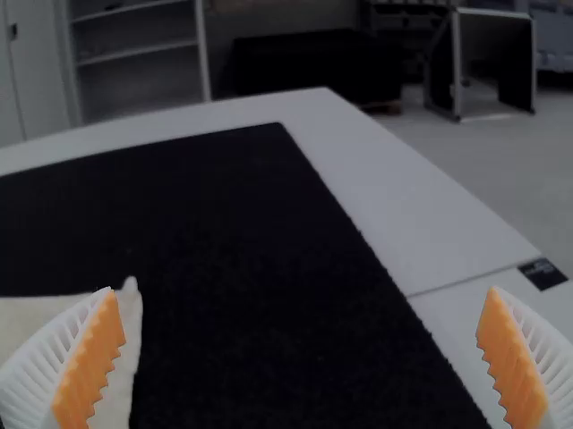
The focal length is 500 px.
Pixel (79, 135): more than 0.6 m from the lens or not? Return a boolean.
=> true
Estimate depth: pixel (357, 29).
=> approx. 4.014 m
Taking depth into account, what's the distance between pixel (11, 117) and pixel (544, 297)?
=> approx. 3.735 m
Say which is nearer to the lens: pixel (11, 117) or pixel (364, 142).
=> pixel (364, 142)
